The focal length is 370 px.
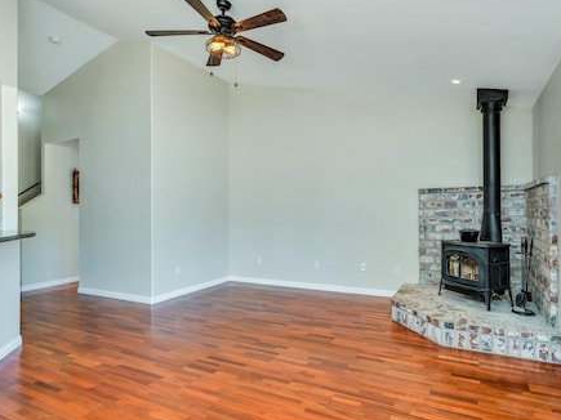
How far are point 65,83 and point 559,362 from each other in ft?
23.9

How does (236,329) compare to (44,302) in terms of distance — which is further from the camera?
(44,302)

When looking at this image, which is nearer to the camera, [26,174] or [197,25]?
[197,25]

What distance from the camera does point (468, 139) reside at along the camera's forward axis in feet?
15.3

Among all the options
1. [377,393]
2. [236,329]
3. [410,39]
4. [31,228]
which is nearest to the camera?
[377,393]

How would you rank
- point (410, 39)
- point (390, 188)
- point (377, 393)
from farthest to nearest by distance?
point (390, 188) > point (410, 39) > point (377, 393)

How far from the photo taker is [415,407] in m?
2.19

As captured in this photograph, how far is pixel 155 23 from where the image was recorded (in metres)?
4.40

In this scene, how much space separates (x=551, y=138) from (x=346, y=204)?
2838mm

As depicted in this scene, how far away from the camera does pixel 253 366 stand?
296 cm

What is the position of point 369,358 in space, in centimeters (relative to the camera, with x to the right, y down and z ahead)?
(77, 128, 300)

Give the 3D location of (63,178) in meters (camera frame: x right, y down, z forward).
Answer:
(-3.61, -0.51, 6.73)

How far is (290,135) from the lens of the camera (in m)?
5.99

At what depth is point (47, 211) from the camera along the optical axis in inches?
256

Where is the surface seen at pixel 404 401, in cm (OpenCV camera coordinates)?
(82, 126, 227)

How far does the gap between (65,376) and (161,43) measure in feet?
13.1

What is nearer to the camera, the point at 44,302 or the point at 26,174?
the point at 44,302

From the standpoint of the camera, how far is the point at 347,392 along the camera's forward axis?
8.01 feet

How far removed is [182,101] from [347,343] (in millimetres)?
4141

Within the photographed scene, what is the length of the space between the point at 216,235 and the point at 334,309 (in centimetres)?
258

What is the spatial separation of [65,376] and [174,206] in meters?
2.87

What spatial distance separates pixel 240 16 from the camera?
3.51 metres

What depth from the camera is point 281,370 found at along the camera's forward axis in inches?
113
